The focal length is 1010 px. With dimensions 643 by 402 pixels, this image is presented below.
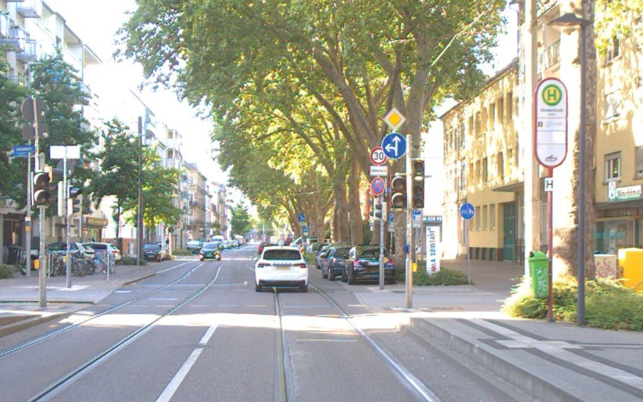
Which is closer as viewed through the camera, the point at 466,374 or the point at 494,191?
the point at 466,374

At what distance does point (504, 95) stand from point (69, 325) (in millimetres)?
54250

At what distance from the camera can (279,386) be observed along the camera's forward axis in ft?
35.8

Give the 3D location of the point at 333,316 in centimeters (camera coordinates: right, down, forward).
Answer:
(25, 240, 2204)

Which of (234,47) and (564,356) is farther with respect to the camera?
(234,47)

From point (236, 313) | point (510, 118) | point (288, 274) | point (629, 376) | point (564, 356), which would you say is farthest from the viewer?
point (510, 118)

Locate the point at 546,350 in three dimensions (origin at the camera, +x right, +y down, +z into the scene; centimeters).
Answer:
(256, 163, 1150)

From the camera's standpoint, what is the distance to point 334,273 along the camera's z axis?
43.3 m

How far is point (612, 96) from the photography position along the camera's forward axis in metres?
48.7

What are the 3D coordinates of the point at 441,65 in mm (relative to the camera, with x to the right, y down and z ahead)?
(4186, -4470, 35377)

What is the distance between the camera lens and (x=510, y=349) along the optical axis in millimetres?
11552

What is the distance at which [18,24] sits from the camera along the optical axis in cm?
6236

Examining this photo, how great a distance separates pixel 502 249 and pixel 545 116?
5631 centimetres

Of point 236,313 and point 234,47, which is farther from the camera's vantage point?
point 234,47

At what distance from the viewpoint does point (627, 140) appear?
46.4 m

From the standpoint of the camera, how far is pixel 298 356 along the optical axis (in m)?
13.9

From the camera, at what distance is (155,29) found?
1639 inches

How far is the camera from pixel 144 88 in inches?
1642

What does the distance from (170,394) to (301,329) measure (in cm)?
815

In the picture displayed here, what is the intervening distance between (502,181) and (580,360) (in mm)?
60243

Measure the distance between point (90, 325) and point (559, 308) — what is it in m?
8.82

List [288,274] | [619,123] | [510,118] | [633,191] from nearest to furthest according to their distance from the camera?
[288,274], [633,191], [619,123], [510,118]

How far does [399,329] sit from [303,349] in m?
3.52
